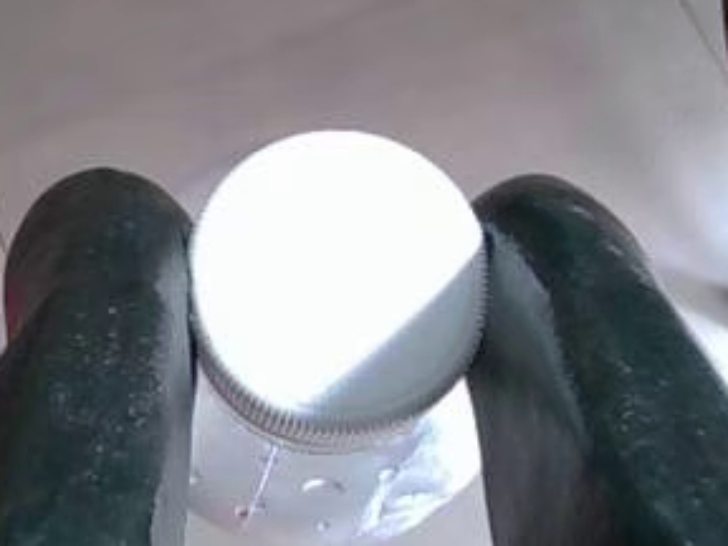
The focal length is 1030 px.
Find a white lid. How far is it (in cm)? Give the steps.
Location: (337, 261)
Endpoints: (337, 132), (337, 446)
Apparent span = 446 - 132 = 314 px
True span ≈ 3.0 cm
Depth = focal length × true span / apparent span = 1030 × 3.0 / 314 = 9.8 cm
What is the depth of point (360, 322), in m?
0.09
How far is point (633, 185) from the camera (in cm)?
77.6
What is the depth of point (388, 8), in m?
0.84
